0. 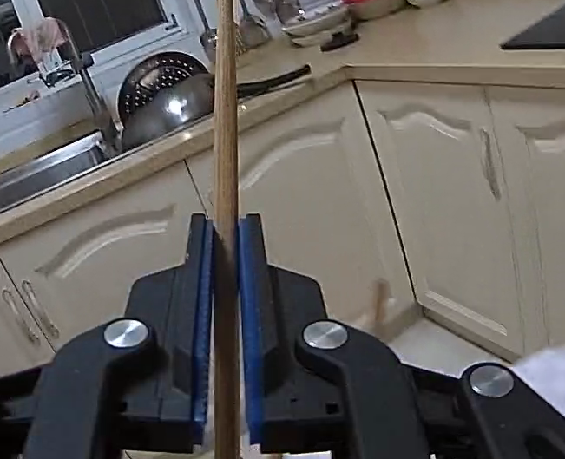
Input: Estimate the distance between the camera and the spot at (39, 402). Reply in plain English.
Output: It's about 0.067 metres away.
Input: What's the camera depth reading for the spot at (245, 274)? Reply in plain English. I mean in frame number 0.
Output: 0.103 metres, roughly.
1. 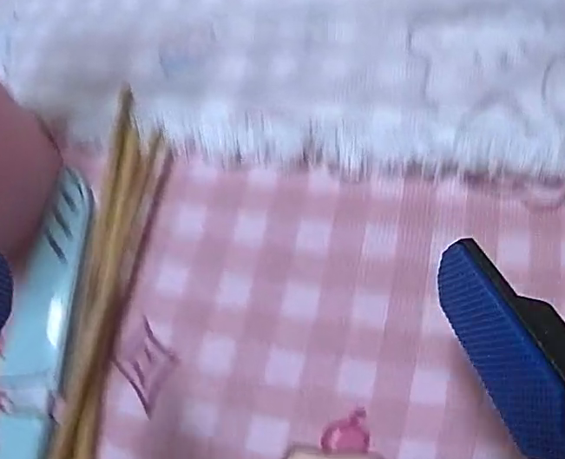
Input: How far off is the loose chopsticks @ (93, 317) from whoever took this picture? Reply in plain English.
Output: It's 0.188 metres away.
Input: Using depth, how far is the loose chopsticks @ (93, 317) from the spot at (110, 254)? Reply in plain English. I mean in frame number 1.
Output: Best guess: 0.026 metres.
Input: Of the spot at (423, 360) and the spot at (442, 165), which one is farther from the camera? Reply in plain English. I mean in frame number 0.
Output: The spot at (423, 360), it's more distant.
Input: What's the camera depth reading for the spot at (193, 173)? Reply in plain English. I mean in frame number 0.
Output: It's 1.087 metres away.
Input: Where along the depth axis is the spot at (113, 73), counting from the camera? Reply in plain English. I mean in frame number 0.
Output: I'd say 1.520 metres.
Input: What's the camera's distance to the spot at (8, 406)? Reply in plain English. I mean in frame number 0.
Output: About 0.071 metres from the camera.
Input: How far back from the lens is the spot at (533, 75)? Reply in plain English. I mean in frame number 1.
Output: 0.199 metres.
